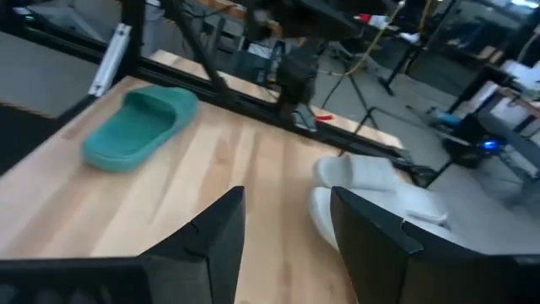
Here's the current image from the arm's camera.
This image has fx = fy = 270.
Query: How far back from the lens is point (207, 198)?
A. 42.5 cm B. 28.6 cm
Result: A. 42.5 cm
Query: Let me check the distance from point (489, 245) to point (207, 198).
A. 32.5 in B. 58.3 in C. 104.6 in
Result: C. 104.6 in
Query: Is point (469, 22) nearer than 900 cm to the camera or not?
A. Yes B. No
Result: A. Yes
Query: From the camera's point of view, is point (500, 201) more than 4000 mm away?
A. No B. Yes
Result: A. No
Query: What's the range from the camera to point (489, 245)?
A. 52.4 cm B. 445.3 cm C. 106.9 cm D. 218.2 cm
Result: D. 218.2 cm
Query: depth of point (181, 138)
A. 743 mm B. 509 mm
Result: B. 509 mm
